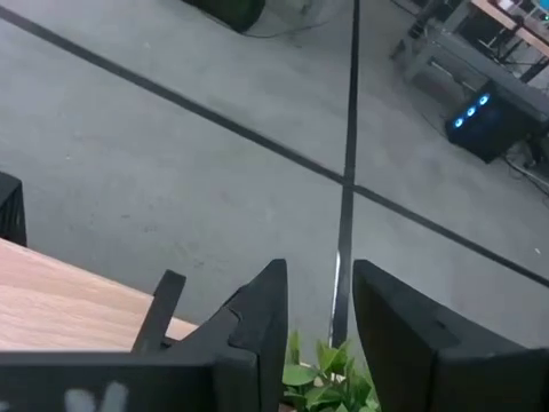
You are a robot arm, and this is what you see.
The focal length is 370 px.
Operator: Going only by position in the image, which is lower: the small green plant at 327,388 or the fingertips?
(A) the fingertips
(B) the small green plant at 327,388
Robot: B
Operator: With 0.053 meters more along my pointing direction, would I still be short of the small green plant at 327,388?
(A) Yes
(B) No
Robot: A
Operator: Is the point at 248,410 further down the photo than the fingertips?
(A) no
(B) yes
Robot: B
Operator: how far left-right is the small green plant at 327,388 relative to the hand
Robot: right 0.020 meters
